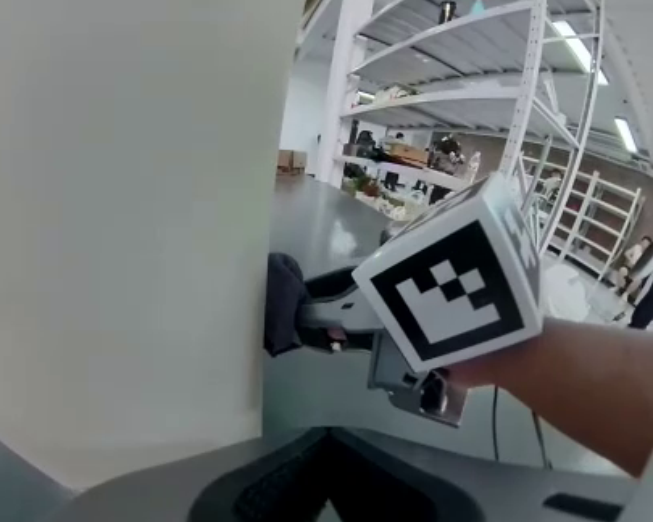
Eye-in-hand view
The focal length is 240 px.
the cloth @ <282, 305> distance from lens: 7.5 inches
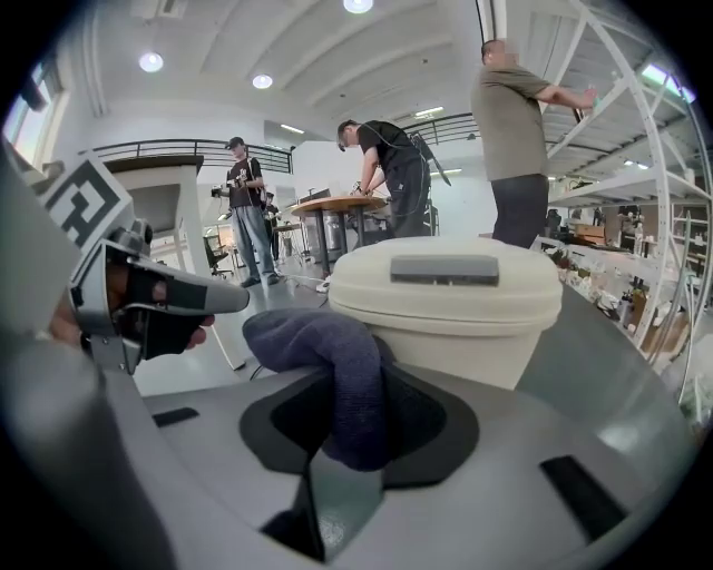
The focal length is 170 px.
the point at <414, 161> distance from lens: 42.5 inches
